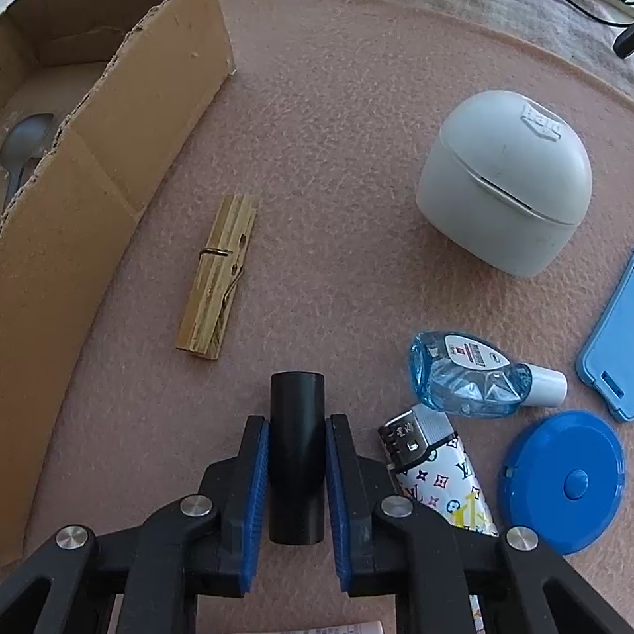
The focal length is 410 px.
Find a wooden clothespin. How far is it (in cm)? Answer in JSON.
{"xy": [203, 323], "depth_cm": 12.9}
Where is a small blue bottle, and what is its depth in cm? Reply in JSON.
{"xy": [460, 374], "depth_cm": 10.6}
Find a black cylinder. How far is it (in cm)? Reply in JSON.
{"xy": [295, 428], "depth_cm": 11.5}
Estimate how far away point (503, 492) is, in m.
0.11
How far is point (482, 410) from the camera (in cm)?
10.6
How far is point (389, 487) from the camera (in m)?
0.09
